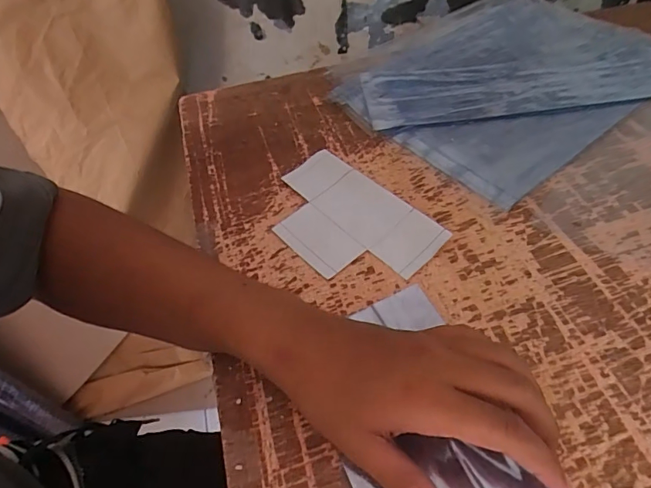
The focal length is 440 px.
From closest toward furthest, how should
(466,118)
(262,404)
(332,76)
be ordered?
(262,404) < (466,118) < (332,76)

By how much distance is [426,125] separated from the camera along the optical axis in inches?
18.42

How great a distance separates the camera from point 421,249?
0.37m

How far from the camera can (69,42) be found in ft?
2.40

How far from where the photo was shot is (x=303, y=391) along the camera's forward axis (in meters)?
0.26

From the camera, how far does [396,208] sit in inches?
15.59

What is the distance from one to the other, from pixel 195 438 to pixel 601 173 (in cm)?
49.6

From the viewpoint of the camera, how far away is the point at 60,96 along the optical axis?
2.587ft

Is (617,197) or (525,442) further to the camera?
(617,197)

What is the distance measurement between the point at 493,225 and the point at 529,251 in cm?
3.8

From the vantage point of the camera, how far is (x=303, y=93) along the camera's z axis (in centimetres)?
55.1

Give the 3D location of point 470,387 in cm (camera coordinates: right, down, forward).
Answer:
(7.9, 7.7, 23.7)

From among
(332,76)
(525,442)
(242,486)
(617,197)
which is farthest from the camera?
(332,76)

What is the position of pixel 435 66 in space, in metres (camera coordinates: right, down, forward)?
(0.140, -0.226, 0.536)

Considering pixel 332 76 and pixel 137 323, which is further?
pixel 332 76

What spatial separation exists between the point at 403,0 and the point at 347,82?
51.0cm

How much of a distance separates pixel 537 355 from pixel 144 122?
766 millimetres

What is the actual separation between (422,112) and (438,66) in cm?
10.1

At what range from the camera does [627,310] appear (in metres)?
0.32

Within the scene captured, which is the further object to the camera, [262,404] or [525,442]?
[262,404]

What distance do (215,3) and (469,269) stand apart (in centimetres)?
79.5

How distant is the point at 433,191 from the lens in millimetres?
416

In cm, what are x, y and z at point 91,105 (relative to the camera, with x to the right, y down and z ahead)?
(-41.9, -25.1, 80.2)
